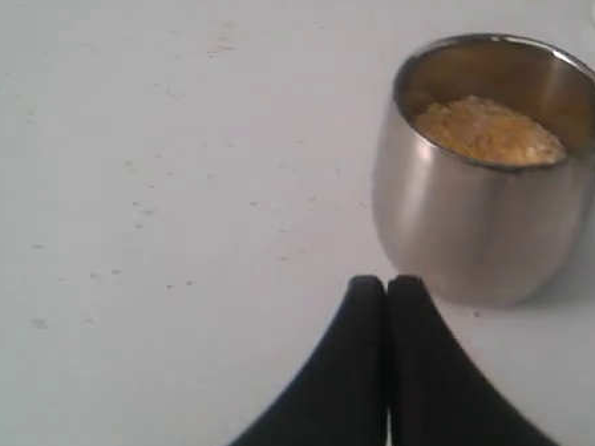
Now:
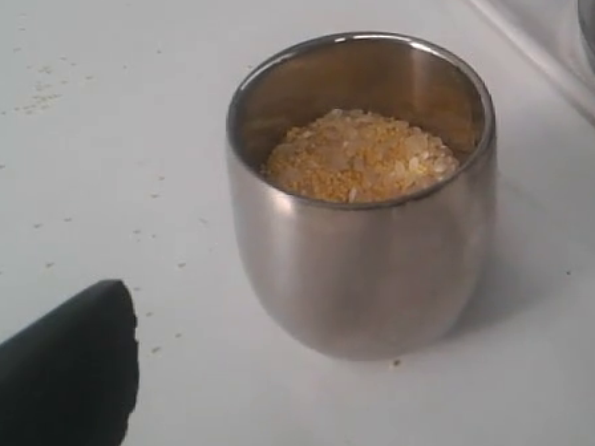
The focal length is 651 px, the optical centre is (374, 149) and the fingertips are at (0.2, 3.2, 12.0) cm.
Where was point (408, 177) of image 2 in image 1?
[523, 161]
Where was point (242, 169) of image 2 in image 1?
[399, 118]
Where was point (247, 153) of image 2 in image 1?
[400, 111]
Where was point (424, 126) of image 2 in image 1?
[545, 124]
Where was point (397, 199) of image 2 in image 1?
[516, 168]
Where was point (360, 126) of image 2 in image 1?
[490, 114]
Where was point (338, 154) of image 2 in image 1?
[468, 131]
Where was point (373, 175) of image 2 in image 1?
[494, 155]
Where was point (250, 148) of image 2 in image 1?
[402, 108]
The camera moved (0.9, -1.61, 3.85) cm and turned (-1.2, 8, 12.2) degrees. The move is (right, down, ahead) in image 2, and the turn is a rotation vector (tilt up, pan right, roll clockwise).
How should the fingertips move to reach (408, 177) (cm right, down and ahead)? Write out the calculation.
In image 1: (523, 161)
Lens distortion: small
Corrected for the turn = (523, 161) rotated by (1.2, -8, -12.2) degrees = (428, 126)
Disparity in y = 126 - 177 = -51 px
Pixels from centre = 126 - 149 = -23 px
Depth = (focal length · move down - pixels from centre · move ahead) / disparity = (651 · (-1.61) - (-23) · 3.85) / (-51) = (-1048.11 - (-88.55)) / (-51) = -959.56 / (-51) = 18.8 cm
Right of the camera = (x - centre x) · depth / focal length = (408 - 374) · 18.8 / 651 = 1.0 cm
Down from the camera = (y - centre y) · depth / focal length = (177 - 149) · 18.8 / 651 = 0.8 cm
From the fingertips = (right, down, depth) - fingertips = (1.0, 0.8, 18.8) - (0.2, 3.2, 12.0) = (0.8, -2.4, 6.8) cm
If I closed now, would that point be between the fingertips? no
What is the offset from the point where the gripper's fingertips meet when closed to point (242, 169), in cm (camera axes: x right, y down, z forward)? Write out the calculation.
In image 1: (399, 118)
Lens distortion: small
Corrected for the turn = (399, 118) rotated by (1.2, -8, -12.2) degrees = (300, 109)
Disparity in y = 109 - 169 = -60 px
Pixels from centre = 109 - 149 = -40 px
Depth = (focal length · move down - pixels from centre · move ahead) / disparity = (651 · (-1.61) - (-40) · 3.85) / (-60) = (-1048.11 - (-154)) / (-60) = -894.11 / (-60) = 14.9 cm
Right of the camera = (x - centre x) · depth / focal length = (242 - 374) · 14.9 / 651 = -3.0 cm
Down from the camera = (y - centre y) · depth / focal length = (169 - 149) · 14.9 / 651 = 0.5 cm
From the fingertips = (right, down, depth) - fingertips = (-3.0, 0.5, 14.9) - (0.2, 3.2, 12.0) = (-3.2, -2.7, 2.9) cm
If I closed now, would that point be between the fingertips? no
